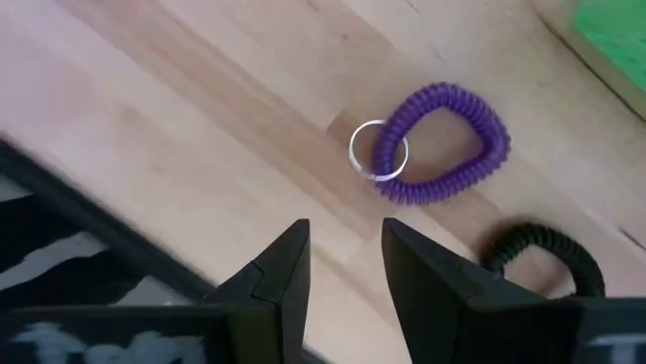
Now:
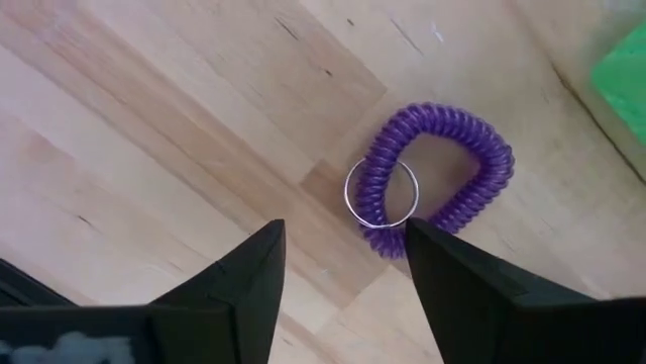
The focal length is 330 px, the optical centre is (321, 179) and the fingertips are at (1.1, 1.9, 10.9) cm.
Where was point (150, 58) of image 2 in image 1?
[210, 38]
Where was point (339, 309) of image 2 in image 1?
[364, 242]
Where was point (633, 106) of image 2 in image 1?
[611, 39]
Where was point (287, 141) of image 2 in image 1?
[315, 96]
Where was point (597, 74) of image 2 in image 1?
[577, 16]
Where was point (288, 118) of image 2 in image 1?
[315, 78]
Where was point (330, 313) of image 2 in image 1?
[356, 245]
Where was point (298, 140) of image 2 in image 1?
[324, 95]
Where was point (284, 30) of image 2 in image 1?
[309, 6]
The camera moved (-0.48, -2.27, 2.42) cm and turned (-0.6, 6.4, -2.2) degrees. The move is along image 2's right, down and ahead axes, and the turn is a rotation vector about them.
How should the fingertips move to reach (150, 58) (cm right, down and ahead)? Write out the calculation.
Match in image 1: (210, 38)
Lens distortion: small
With the camera's turn undone = (210, 38) rotated by (0.6, -6.4, 2.2) degrees = (173, 22)
Parallax in y = 22 - 58 = -36 px
Pixels from centre = 22 - 179 = -157 px
Depth = (focal length * move down - pixels from centre * move ahead) / parallax = (330 * (-2.27) - (-157) * 2.42) / (-36) = (-749.1 - (-379.94)) / (-36) = -369.16 / (-36) = 10.3 cm
Right of the camera = (x - centre x) * depth / focal length = (150 - 321) * 10.3 / 330 = -5.3 cm
Down from the camera = (y - centre y) * depth / focal length = (58 - 179) * 10.3 / 330 = -3.8 cm
From the fingertips = (right, down, depth) - fingertips = (-5.3, -3.8, 10.3) - (1.1, 1.9, 10.9) = (-6.4, -5.7, -0.6) cm
Would the fingertips close on that exact spot? no
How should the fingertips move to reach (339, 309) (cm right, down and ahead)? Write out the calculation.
Match in image 1: (364, 242)
Lens distortion: small
With the camera's turn undone = (364, 242) rotated by (0.6, -6.4, 2.2) degrees = (325, 239)
Parallax in y = 239 - 309 = -70 px
Pixels from centre = 239 - 179 = 60 px
Depth = (focal length * move down - pixels from centre * move ahead) / parallax = (330 * (-2.27) - 60 * 2.42) / (-70) = (-749.1 - 145.2) / (-70) = -894.3 / (-70) = 12.8 cm
Right of the camera = (x - centre x) * depth / focal length = (339 - 321) * 12.8 / 330 = 0.7 cm
Down from the camera = (y - centre y) * depth / focal length = (309 - 179) * 12.8 / 330 = 5.0 cm
From the fingertips = (right, down, depth) - fingertips = (0.7, 5.0, 12.8) - (1.1, 1.9, 10.9) = (-0.4, 3.1, 1.9) cm
Would the fingertips close on that exact spot? no
